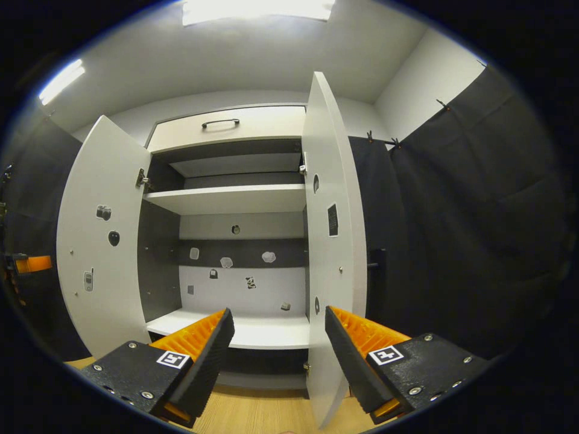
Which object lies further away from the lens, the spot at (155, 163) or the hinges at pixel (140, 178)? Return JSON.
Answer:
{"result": "spot at (155, 163)"}
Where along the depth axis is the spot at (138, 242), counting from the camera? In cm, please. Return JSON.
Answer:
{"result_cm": 45.8}
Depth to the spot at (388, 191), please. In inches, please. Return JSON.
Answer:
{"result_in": 44.0}
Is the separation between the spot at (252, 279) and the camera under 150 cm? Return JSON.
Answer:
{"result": true}
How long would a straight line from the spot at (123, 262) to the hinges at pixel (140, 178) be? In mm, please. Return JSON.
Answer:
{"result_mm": 296}
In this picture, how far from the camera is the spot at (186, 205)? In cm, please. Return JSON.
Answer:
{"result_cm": 61.7}
